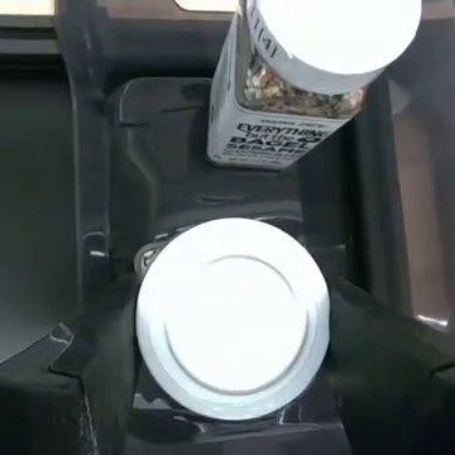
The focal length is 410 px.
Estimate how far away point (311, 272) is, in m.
0.10
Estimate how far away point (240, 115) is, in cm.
14.1
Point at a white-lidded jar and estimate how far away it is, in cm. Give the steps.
Position in the image: (234, 317)
Edge pixels: (232, 219), (232, 420)
Span in the image = 420 - 219 = 201 px
Physical span: about 4.6 cm
Depth = focal length * physical span / span in the image = 410 * 4.6 / 201 = 9.4 cm
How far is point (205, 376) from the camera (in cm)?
9.1
